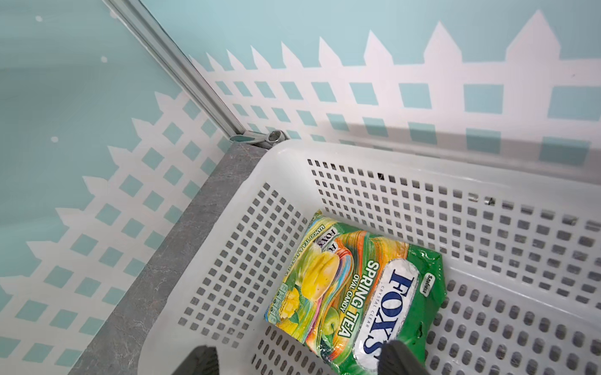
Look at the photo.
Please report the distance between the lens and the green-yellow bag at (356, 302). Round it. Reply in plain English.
The green-yellow bag at (356, 302) sits 11 in from the camera.
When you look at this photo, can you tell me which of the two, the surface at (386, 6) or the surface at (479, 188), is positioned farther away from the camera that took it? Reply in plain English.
Checking the surface at (386, 6) against the surface at (479, 188), the farther from the camera turns out to be the surface at (386, 6).
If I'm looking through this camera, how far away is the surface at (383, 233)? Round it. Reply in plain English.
From the viewpoint of this photo, the surface at (383, 233) is 13 in away.
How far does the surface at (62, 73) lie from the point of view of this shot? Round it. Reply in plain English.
The surface at (62, 73) has a depth from the camera of 17 in.
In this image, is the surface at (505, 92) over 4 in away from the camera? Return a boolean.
True
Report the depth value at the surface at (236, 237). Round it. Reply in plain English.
From where the picture was taken, the surface at (236, 237) is about 13 in away.
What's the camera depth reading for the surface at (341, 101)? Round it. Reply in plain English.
Along the camera's viewing axis, the surface at (341, 101) is 15 in out.
